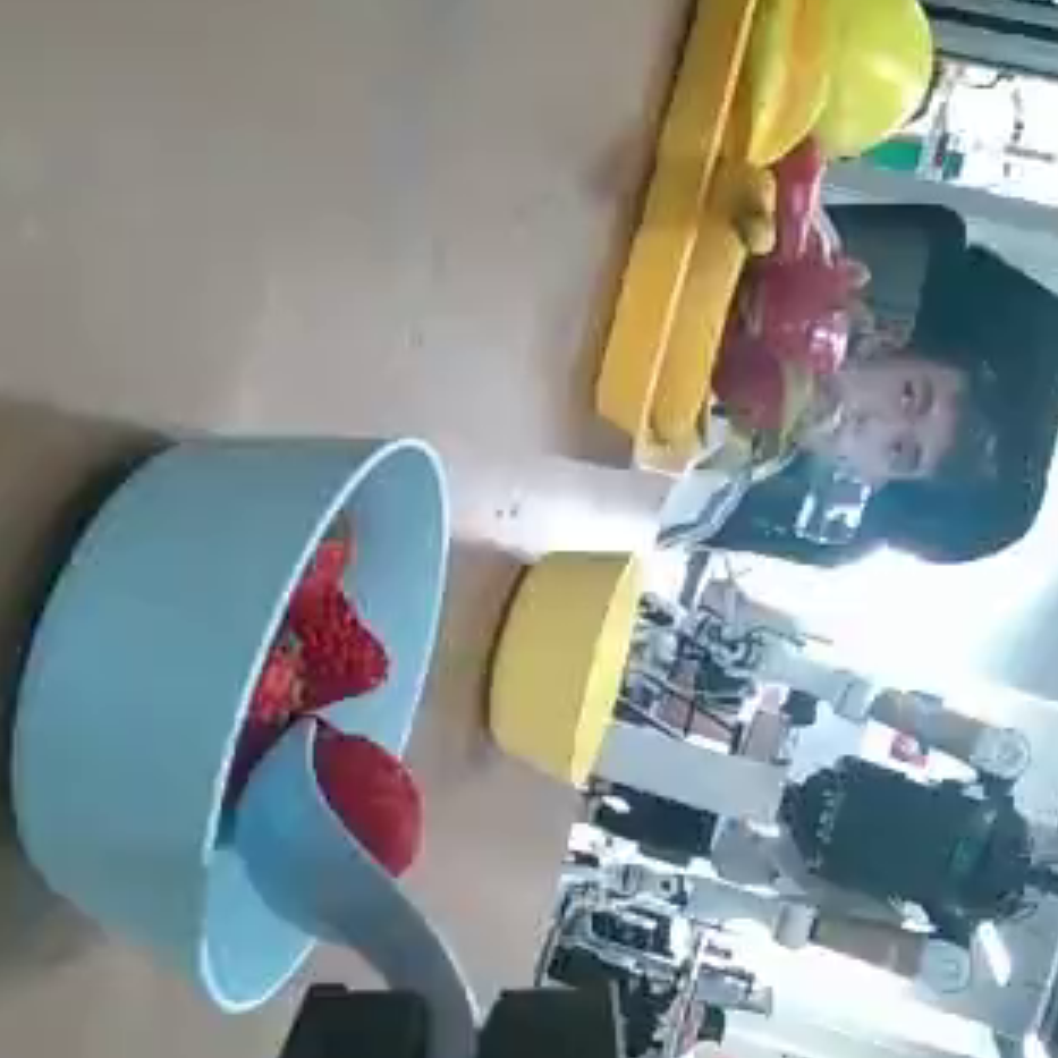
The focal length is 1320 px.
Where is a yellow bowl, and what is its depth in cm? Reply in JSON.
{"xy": [569, 627], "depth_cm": 59.0}
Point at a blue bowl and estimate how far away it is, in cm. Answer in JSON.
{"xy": [168, 600], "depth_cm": 21.8}
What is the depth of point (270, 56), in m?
0.265
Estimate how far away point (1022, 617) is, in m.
6.572
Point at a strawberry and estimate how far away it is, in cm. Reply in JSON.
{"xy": [341, 654], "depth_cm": 28.7}
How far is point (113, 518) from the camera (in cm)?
23.0
